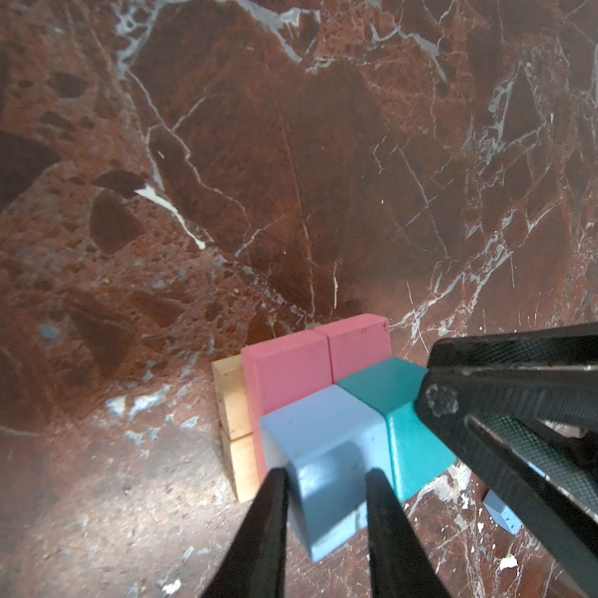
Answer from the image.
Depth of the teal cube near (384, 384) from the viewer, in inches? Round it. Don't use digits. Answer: five inches
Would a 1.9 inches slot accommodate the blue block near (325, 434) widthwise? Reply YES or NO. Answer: YES
